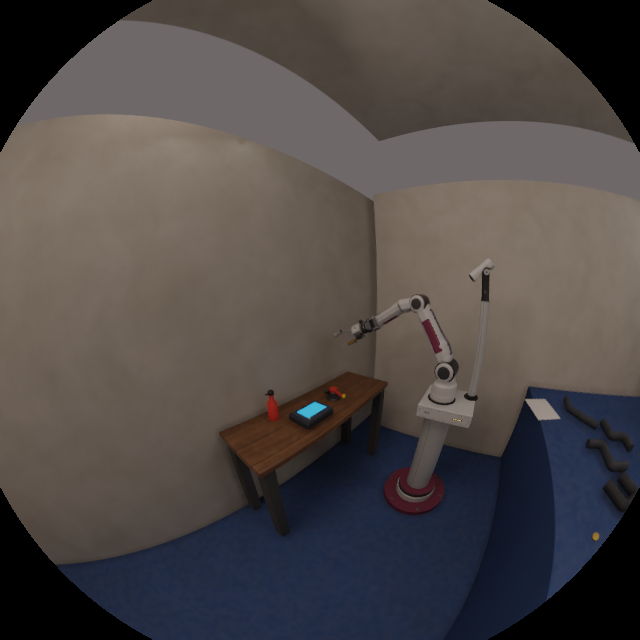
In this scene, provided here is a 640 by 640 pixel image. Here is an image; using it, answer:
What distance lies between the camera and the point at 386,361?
2017mm

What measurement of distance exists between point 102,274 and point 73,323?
0.234 meters

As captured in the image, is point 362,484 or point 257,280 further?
point 362,484

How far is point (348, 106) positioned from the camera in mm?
1359

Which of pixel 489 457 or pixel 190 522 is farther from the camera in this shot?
pixel 489 457

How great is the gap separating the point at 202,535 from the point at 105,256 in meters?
1.676

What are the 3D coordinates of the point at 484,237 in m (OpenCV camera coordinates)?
(1.276, -0.640, 1.265)

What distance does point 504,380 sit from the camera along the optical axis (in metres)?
1.269

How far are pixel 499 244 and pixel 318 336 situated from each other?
1.585 m

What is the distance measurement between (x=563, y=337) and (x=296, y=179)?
2294 millimetres

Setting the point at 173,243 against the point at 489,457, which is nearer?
the point at 173,243

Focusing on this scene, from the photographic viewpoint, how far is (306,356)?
1.466 m

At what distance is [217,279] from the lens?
95.0cm

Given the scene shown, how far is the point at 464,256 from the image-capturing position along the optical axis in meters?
1.409

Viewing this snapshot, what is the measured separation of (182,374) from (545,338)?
235.9cm

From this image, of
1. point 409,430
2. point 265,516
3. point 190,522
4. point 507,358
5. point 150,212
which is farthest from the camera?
point 409,430

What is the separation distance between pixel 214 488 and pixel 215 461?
8.94 inches

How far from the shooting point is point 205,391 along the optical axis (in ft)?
3.074

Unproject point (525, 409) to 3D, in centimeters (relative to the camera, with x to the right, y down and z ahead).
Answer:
(159.2, 69.3, 104.2)

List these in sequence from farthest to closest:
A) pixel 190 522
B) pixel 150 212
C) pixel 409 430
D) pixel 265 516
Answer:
pixel 409 430, pixel 265 516, pixel 190 522, pixel 150 212

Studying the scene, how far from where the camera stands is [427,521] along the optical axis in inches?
34.76

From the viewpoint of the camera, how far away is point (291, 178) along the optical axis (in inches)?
47.24

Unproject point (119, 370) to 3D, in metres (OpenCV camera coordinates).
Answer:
(-0.833, 0.210, 0.614)
